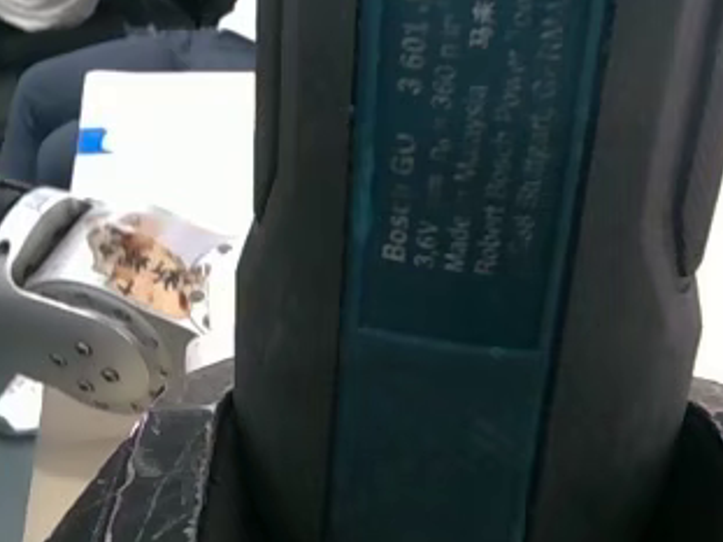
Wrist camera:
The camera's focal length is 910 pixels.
Input: What distance separates the screwdriver barrel at (494, 177) from the camera? (Unit: millimetres) Format: JSON
Output: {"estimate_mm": 60}
Input: Say which is nearer to the lens: the spot at pixel (31, 340) or the spot at pixel (287, 259). Format: JSON
Output: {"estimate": "spot at pixel (287, 259)"}
Input: how far is it the screwdriver barrel at (494, 177) to the spot at pixel (324, 77)
(Unit: millimetres) Format: JSON
Output: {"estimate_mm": 13}
Input: Along the viewing direction, how far away is the spot at pixel (245, 410)? (Unit: millimetres) Format: JSON
Output: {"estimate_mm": 74}
Input: Distance, the spot at pixel (245, 410) to the spot at pixel (591, 412)? (Unit: millimetres) Format: JSON
Output: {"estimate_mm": 28}
Input: What's the distance from my viewpoint to the spot at pixel (580, 368)? (Unit: millimetres) Format: JSON
Output: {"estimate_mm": 63}
Input: In three-dimensional space, how far apart are the spot at pixel (580, 368) and the spot at pixel (696, 394)? (Unit: millimetres) Format: JSON
Output: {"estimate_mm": 20}
